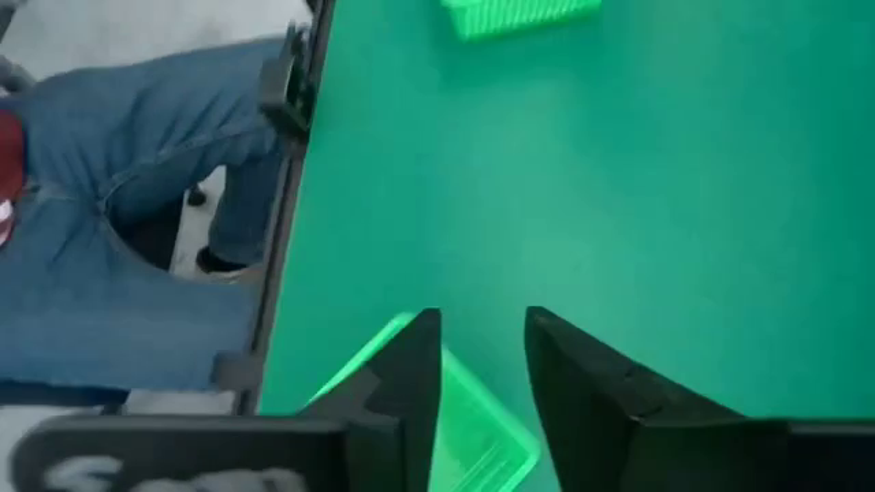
Right now, the green basket at pixel (479, 26) is 0.334 m from the gripper tips.
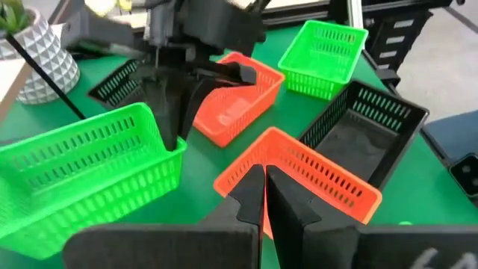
Right now, the orange basket at pixel (233, 105) is 0.324 m from the gripper tips.
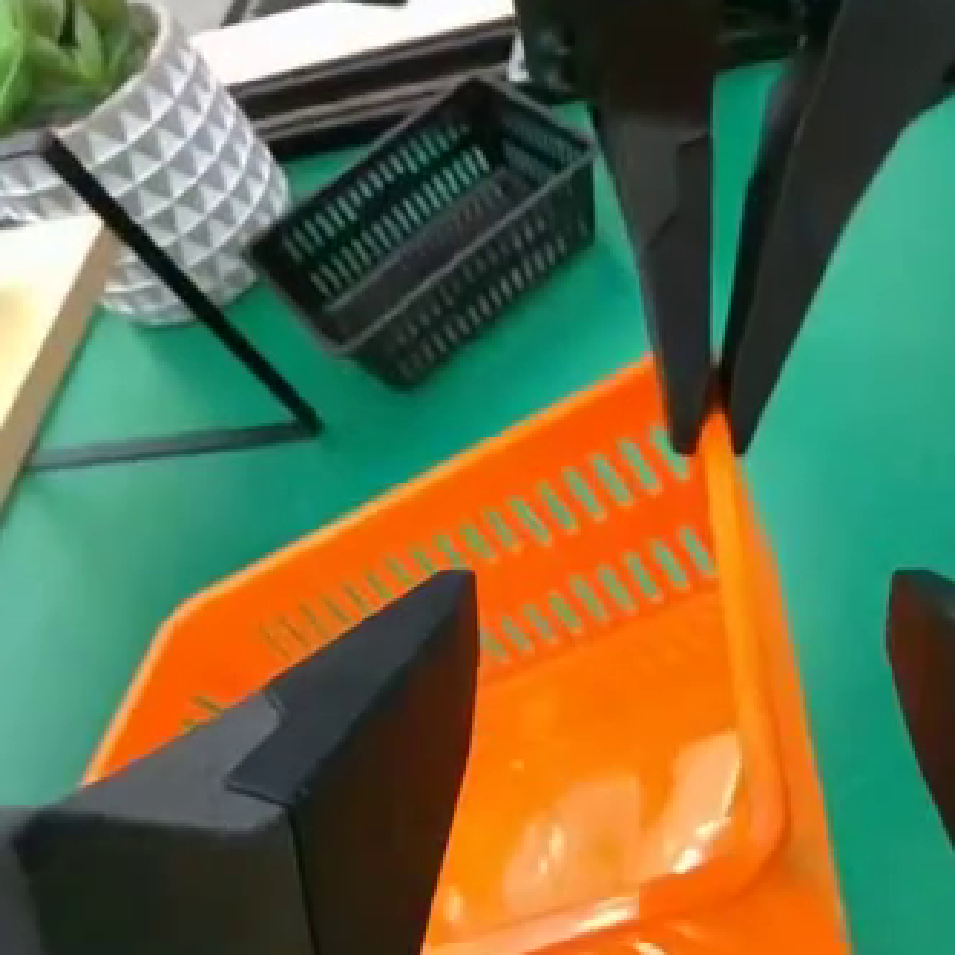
Right now, the orange basket at pixel (570, 545) is 0.107 m from the gripper tips.
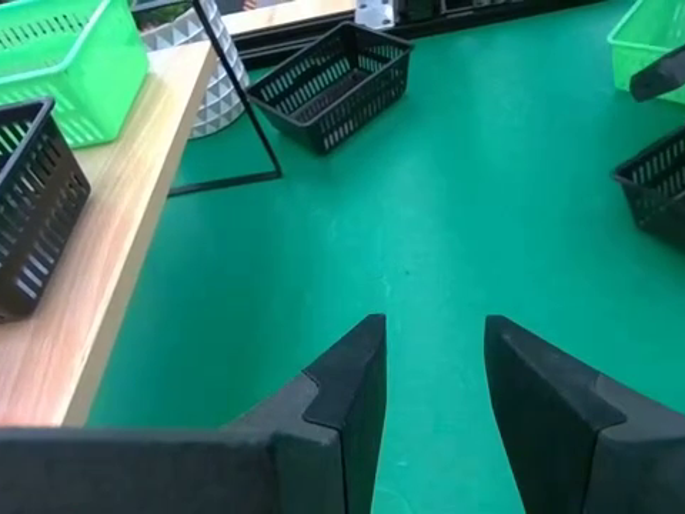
Right now, the green basket at pixel (30, 49) is 0.398 m from the gripper tips.
